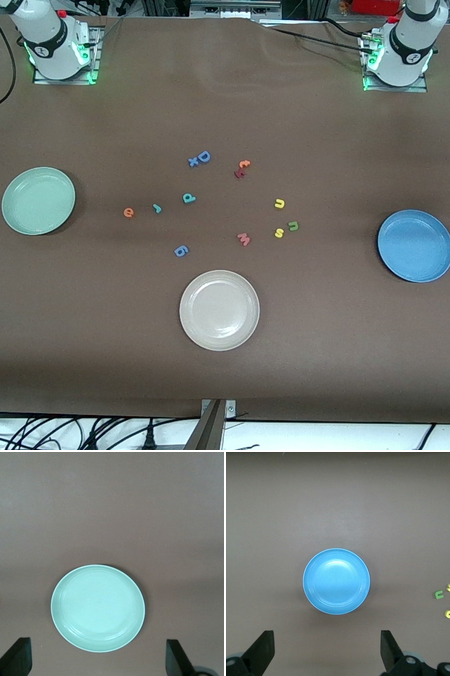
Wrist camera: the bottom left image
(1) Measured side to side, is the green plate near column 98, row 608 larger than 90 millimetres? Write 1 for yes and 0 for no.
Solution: 1
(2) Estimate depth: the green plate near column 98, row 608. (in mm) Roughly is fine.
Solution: 501 millimetres
